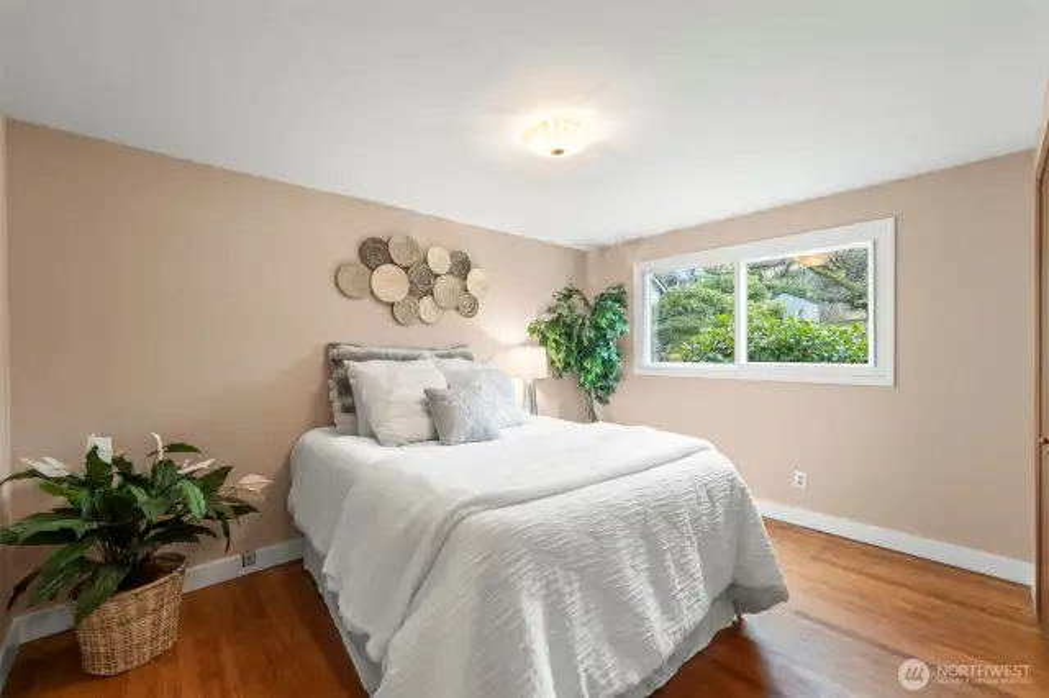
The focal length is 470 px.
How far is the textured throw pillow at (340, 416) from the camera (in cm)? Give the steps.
Opposite edges: (334, 380), (343, 434)
Physical span: about 30.1 cm
Span in the image = sqrt((343 - 334)^2 + (434 - 380)^2) = 55 px
Depth = focal length * physical span / span in the image = 470 * 30.1 / 55 = 257.2 cm
